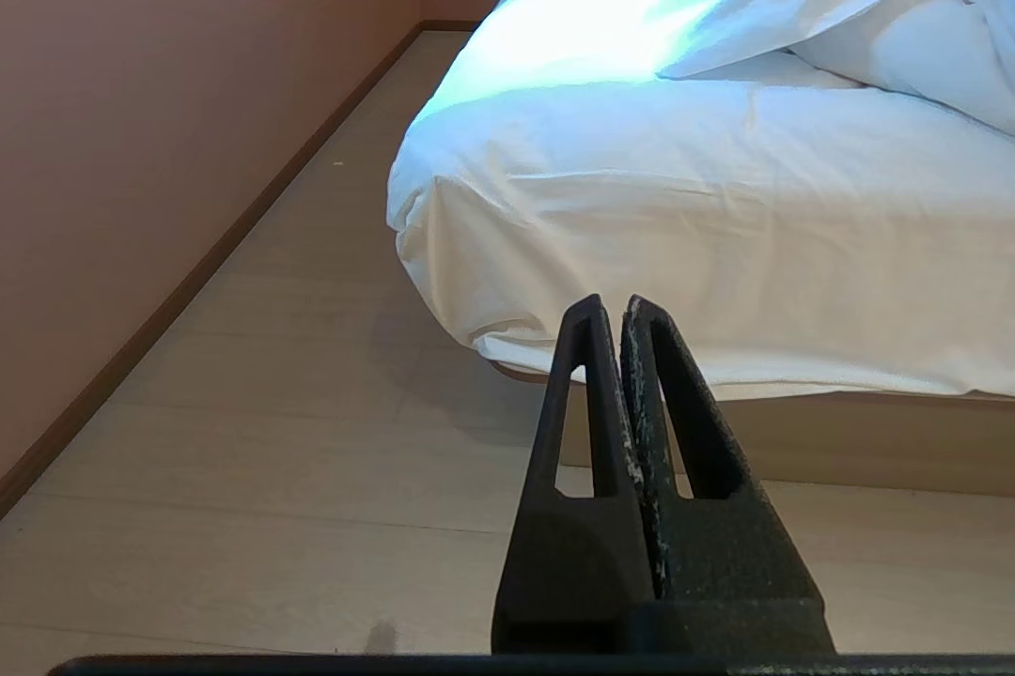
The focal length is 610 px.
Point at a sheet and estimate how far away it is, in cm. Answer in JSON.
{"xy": [867, 247], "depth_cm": 60.6}
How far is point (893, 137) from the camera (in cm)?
60.2
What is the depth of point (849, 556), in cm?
87.6
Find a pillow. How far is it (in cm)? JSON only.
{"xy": [742, 29], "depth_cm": 66.5}
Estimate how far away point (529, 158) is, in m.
0.636
